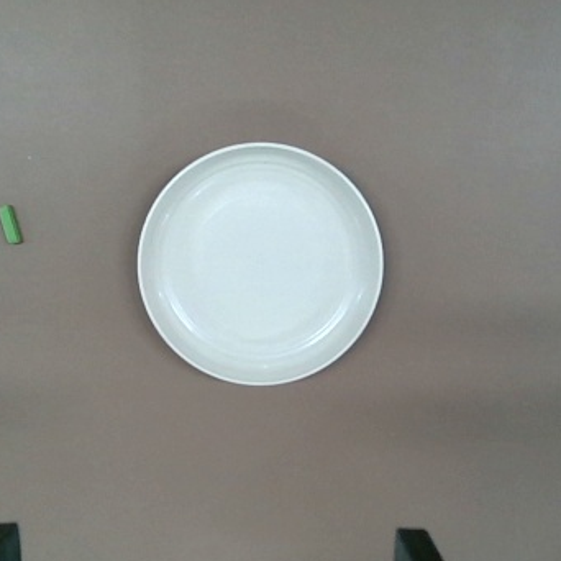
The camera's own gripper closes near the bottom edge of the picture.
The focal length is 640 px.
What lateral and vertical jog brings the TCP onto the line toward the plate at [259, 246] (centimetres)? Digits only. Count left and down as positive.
[-1.8, -7.0]
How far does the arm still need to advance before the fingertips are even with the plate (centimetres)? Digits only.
37.8
